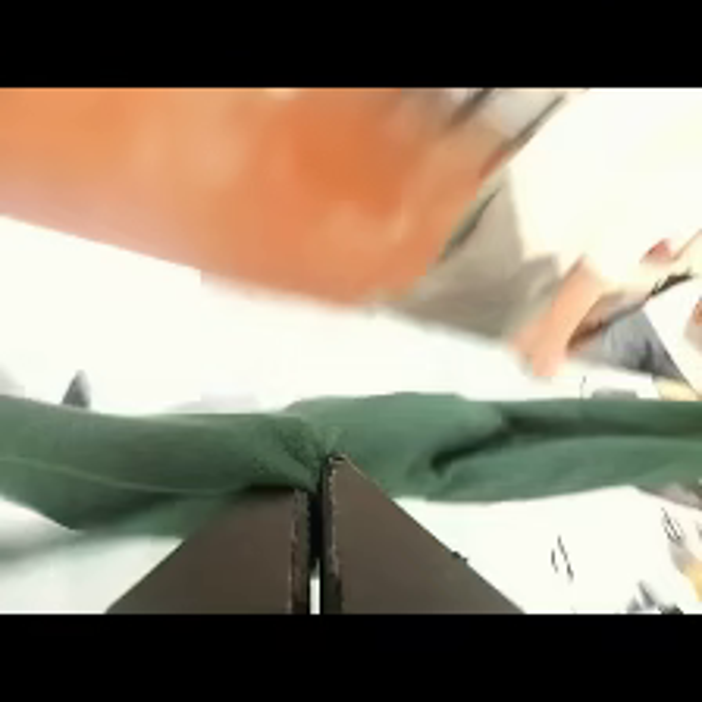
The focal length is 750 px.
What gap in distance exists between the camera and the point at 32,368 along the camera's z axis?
605 mm
